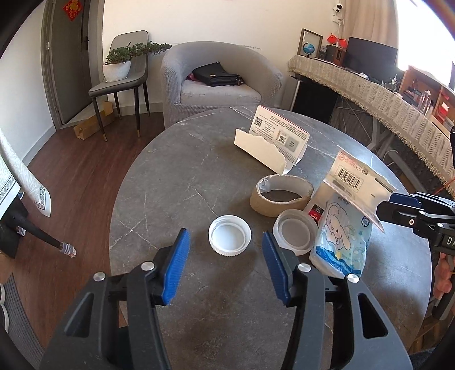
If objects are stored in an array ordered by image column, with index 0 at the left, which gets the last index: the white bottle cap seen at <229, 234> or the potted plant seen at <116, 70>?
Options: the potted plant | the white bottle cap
the white bottle cap

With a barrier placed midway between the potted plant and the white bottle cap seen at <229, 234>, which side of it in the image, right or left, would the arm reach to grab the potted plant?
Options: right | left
left

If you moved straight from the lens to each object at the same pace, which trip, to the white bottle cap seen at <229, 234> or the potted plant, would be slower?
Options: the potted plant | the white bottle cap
the potted plant

